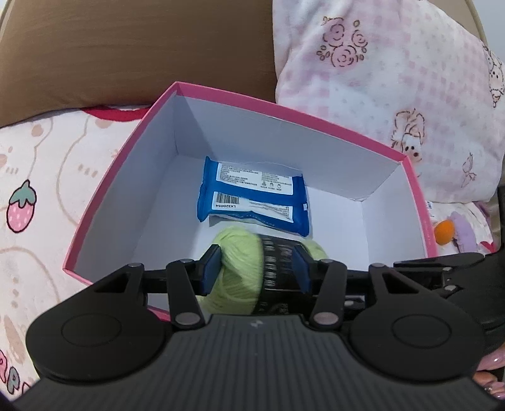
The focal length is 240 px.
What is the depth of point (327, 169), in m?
0.285
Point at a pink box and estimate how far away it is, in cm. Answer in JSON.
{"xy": [367, 206], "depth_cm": 31.0}
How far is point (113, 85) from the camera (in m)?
0.282
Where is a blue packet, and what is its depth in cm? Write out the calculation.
Location: (235, 192)
Edges: (200, 188), (306, 203)
Apparent size = √((306 − 200)² + (203 − 188)²) = 107 px
True size ≈ 12.3 cm
Depth = focal length × true size ÷ apparent size = 240 × 12.3 ÷ 107 = 27.6 cm
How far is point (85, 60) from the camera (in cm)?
24.1
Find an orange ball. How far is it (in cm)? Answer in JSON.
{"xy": [444, 230], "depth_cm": 30.5}
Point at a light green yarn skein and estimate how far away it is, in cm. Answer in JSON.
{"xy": [234, 294], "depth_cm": 12.6}
